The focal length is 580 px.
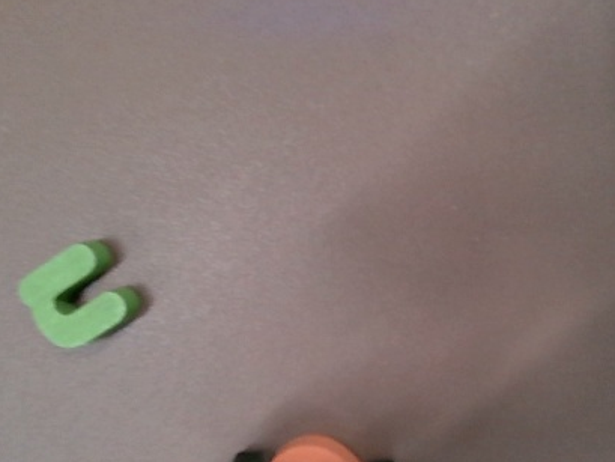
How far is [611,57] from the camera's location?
0.136m

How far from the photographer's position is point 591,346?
137 millimetres

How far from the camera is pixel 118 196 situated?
6.37 inches

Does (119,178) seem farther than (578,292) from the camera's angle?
Yes

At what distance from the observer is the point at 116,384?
16.3 centimetres

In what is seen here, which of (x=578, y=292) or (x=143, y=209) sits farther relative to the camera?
(x=143, y=209)

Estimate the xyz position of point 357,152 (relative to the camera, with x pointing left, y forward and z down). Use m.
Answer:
(-0.013, 0.149, -0.020)

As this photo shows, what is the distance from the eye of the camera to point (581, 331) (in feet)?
0.452

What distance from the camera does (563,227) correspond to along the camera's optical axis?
13.9cm

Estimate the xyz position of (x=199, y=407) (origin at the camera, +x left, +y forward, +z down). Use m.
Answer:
(0.029, 0.158, 0.048)

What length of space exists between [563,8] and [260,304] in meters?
0.105

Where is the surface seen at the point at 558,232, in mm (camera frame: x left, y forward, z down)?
(-62, 139, 0)

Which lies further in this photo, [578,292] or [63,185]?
[63,185]

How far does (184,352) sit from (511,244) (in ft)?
0.298

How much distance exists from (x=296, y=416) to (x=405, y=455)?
0.030 meters

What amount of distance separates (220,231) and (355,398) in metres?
0.056

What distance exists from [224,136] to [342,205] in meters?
0.035

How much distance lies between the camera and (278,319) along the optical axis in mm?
153

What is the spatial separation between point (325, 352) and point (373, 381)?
0.048 feet

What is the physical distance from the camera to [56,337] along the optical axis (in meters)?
0.158

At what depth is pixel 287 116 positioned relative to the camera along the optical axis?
152 mm
